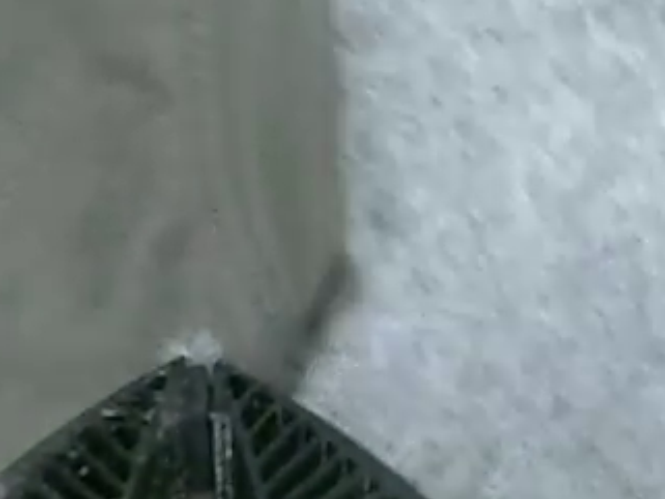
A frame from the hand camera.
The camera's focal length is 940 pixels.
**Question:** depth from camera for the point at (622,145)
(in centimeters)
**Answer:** About 20.9 cm from the camera.

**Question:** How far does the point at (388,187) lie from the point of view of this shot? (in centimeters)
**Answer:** About 19.5 cm.

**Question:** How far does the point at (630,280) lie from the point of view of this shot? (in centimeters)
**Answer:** 20.8 cm or so.

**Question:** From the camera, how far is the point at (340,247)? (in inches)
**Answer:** Maybe 7.5 in.

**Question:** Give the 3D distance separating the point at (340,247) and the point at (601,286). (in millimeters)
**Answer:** Roughly 58 mm.

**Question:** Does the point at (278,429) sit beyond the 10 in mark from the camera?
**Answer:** No

